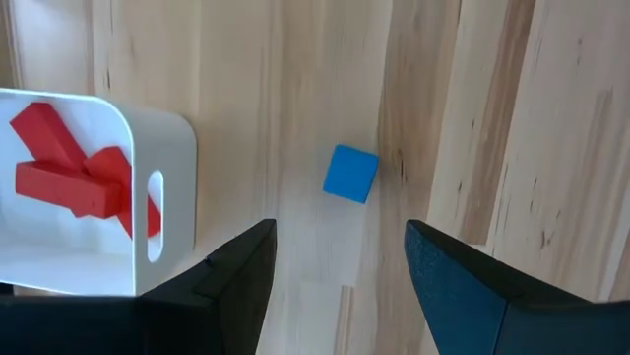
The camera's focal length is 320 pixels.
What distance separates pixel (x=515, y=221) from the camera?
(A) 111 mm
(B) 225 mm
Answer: B
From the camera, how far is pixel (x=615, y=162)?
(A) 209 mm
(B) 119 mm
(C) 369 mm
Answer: A
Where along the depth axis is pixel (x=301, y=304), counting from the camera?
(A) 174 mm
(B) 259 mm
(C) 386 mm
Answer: B
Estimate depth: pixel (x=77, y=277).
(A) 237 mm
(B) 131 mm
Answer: A
